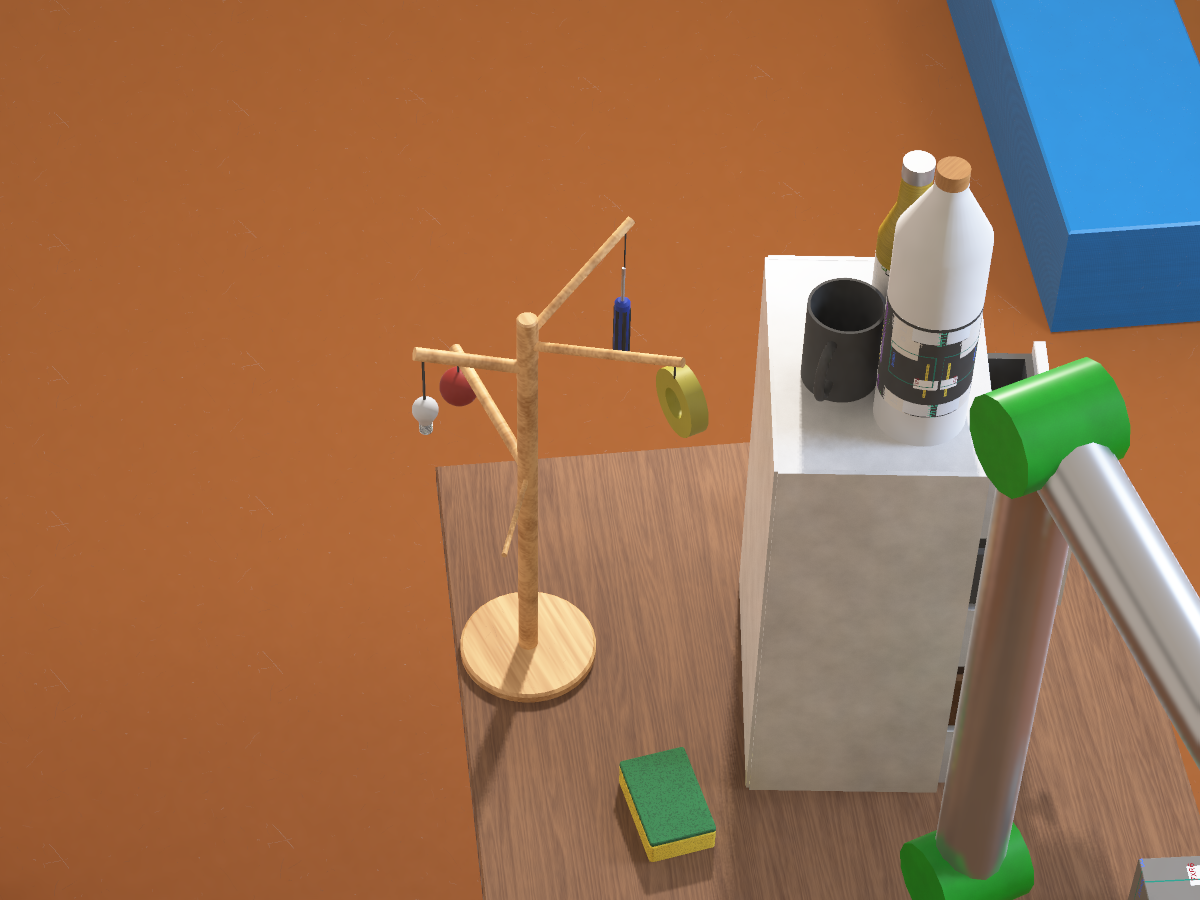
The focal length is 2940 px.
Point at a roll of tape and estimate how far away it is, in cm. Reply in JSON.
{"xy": [682, 400], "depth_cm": 279.4}
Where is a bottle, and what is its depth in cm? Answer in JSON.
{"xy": [933, 311], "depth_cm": 262.2}
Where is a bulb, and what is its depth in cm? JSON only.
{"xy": [425, 414], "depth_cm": 289.6}
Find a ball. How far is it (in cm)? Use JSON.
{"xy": [456, 388], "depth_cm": 310.7}
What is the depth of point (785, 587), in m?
2.849
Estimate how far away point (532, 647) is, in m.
3.199
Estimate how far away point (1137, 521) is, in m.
2.318
